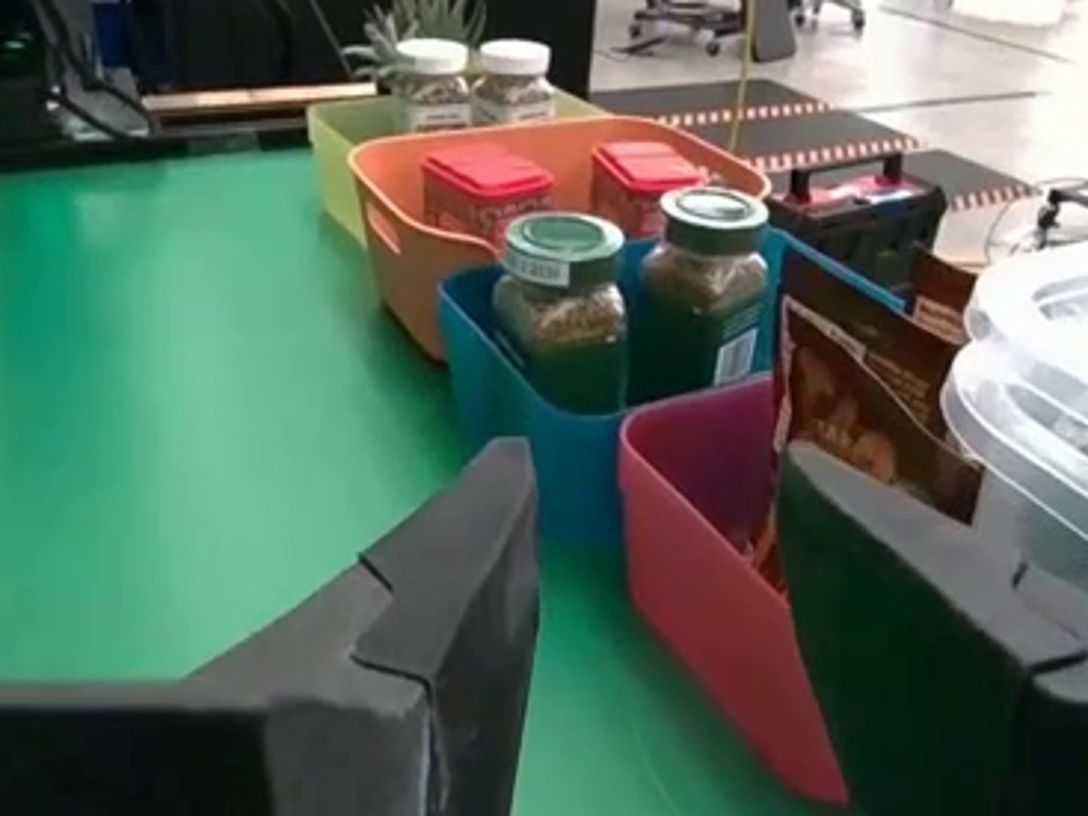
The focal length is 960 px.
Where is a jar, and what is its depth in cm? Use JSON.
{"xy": [552, 298], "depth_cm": 34.7}
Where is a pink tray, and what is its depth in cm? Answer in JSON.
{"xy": [698, 440], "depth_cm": 34.3}
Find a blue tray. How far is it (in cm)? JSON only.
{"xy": [502, 405], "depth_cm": 37.1}
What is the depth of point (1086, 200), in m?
3.074
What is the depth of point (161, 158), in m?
0.710
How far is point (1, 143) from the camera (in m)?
0.671
